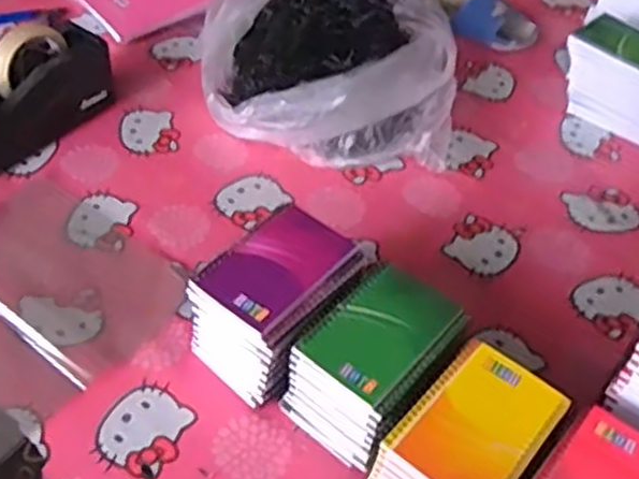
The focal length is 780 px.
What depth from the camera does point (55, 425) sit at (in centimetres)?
68.0

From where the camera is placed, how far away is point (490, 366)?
25.31 inches

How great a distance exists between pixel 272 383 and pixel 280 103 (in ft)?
1.128

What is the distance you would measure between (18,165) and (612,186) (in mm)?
709

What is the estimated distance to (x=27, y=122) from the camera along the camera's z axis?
2.925 ft

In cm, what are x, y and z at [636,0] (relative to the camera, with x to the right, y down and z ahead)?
(42.2, -31.9, 106.3)

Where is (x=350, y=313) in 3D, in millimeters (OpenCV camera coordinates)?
(26, 63, 664)

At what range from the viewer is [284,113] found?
2.910 feet

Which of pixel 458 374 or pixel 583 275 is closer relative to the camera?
pixel 458 374

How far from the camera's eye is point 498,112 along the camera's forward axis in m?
1.057

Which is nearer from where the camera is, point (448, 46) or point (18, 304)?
point (18, 304)

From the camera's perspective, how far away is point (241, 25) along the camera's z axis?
1.035m

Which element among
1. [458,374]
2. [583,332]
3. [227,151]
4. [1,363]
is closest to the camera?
[458,374]

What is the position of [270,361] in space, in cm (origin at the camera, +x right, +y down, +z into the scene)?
(-4.2, 10.1, 64.6)

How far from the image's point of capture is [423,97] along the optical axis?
0.938 m

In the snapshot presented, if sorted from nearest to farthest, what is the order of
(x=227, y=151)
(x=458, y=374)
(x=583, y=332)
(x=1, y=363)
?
(x=458, y=374), (x=1, y=363), (x=583, y=332), (x=227, y=151)

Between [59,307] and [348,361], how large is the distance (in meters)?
0.317

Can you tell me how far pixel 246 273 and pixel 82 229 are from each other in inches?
10.70

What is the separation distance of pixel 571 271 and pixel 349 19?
40.8cm

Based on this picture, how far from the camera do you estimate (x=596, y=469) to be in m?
0.590

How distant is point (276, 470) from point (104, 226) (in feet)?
1.131

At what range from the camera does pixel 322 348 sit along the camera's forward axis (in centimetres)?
63.8

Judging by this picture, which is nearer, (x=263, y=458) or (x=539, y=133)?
(x=263, y=458)
